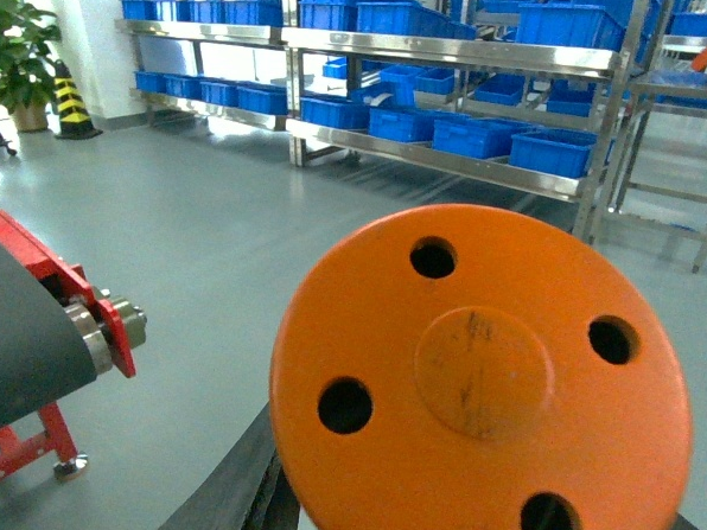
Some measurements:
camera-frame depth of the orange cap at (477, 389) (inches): 3.0
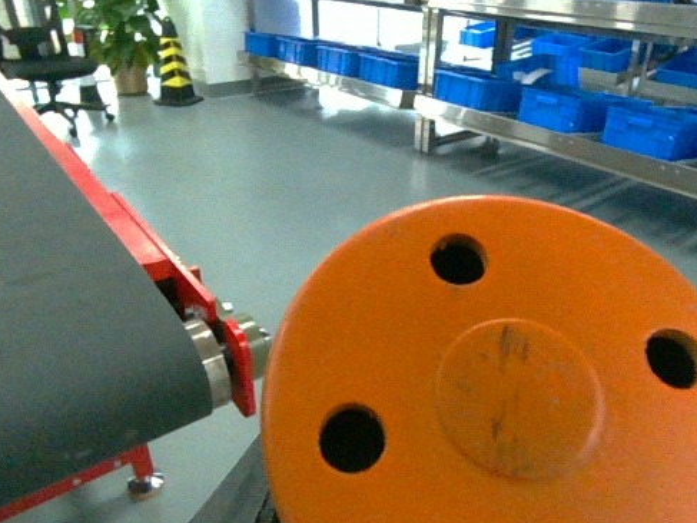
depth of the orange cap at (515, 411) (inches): 2.9
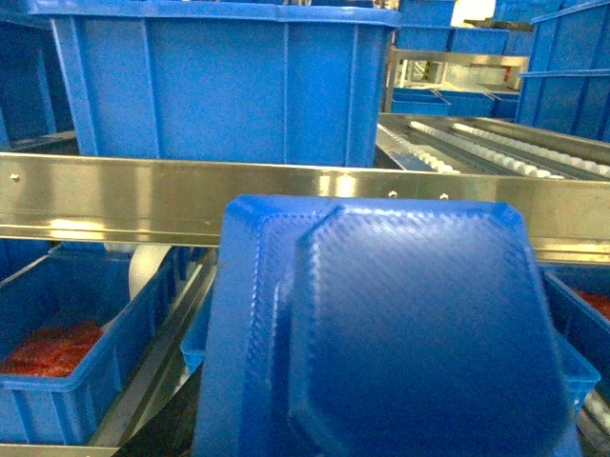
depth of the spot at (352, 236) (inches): 2.4
